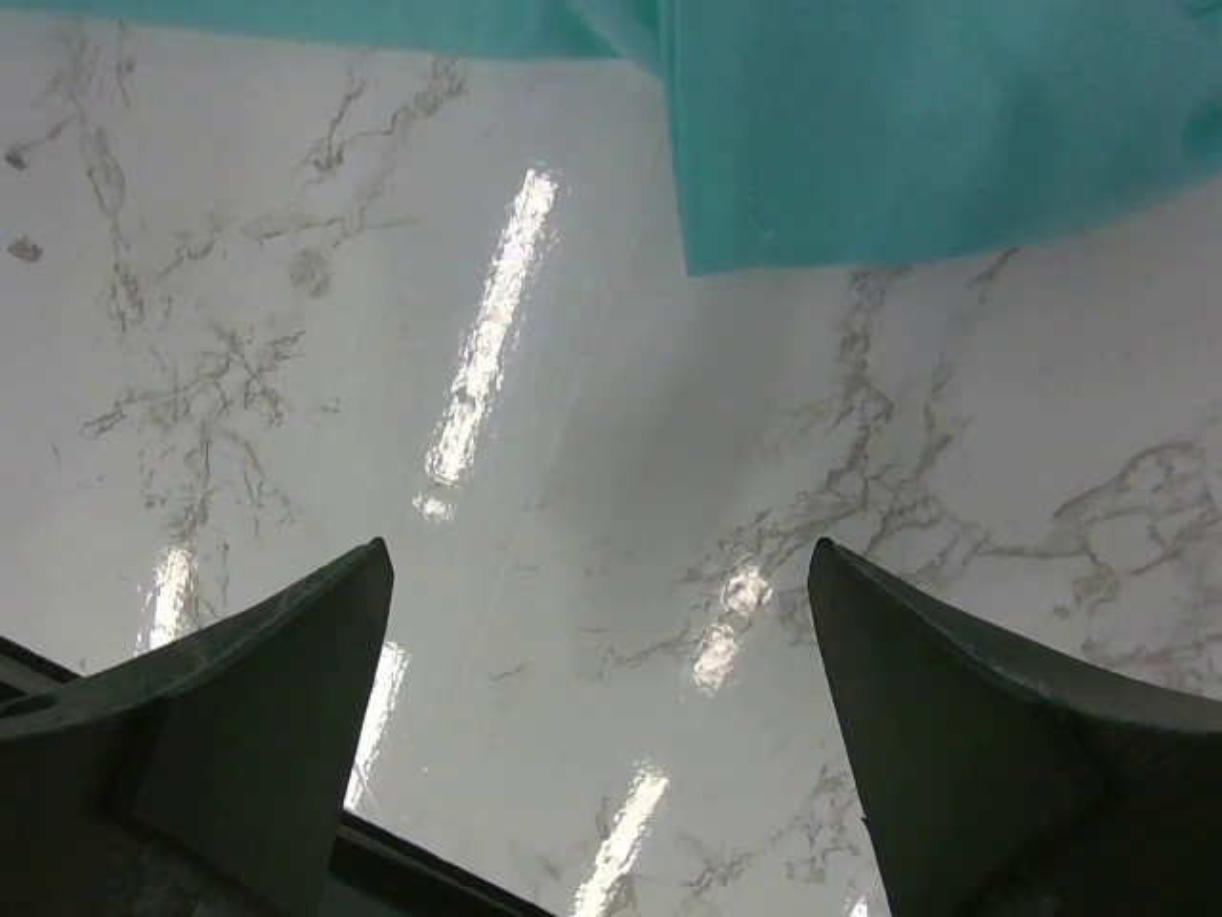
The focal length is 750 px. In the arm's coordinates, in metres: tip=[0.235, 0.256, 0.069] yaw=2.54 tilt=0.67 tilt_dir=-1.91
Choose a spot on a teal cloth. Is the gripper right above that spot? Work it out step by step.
Teal cloth: at (854, 132)
Spot straight below the gripper: (641, 491)
Offset right in the image ≈ 0.049 m
Offset up in the image ≈ 0.087 m
Image right, in the arm's axes = (cos(yaw), sin(yaw)) = (cos(2.54), sin(2.54)) = (-0.824, 0.566)
Image up, in the arm's axes = (-sin(yaw), cos(yaw)) = (-0.566, -0.824)
Move = offset right × image right + offset up × image up = 0.049 × (-0.824, 0.566) + 0.087 × (-0.566, -0.824) = (-0.090, -0.044) m
Goal = tip + move = (0.235, 0.256) + (-0.090, -0.044) = (0.145, 0.212) m
Distance to move = √((-0.090)² + (-0.044)²) = 0.100 m
Lined up (within 0.02 m)? 0.100 ≥ 0.02, so no
